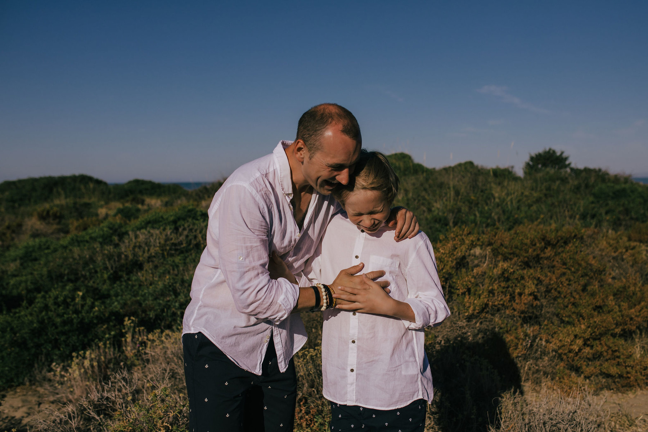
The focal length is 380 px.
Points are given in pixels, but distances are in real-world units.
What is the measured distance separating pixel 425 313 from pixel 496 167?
11.4 meters

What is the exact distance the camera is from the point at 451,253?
17.1 feet

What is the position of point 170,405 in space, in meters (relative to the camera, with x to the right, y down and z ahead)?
(-1.24, 1.53, 3.06)

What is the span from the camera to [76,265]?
278 inches

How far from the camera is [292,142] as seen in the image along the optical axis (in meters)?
1.82

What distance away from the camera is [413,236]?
1.83 meters

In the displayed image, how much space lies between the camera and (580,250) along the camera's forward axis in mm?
5719

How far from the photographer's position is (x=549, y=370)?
3898 millimetres

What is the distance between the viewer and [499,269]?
194 inches

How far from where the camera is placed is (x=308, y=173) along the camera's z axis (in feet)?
5.32

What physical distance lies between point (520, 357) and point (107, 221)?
9302 mm

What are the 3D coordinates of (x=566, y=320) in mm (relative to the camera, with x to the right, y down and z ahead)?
(2830, 1227, 4434)

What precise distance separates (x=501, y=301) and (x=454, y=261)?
77 cm

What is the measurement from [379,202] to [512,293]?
381cm

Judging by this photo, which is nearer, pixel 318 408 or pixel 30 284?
pixel 318 408

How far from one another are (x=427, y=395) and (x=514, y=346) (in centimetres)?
283

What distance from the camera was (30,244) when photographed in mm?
8891

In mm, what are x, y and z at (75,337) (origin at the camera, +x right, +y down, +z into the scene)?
(-3087, 1509, 4711)

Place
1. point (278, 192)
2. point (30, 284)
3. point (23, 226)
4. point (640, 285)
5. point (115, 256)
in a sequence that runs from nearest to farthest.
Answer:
point (278, 192)
point (640, 285)
point (30, 284)
point (115, 256)
point (23, 226)

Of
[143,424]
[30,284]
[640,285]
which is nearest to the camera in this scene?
[143,424]

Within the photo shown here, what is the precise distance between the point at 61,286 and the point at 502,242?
6.90 meters

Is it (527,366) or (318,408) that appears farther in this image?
(527,366)
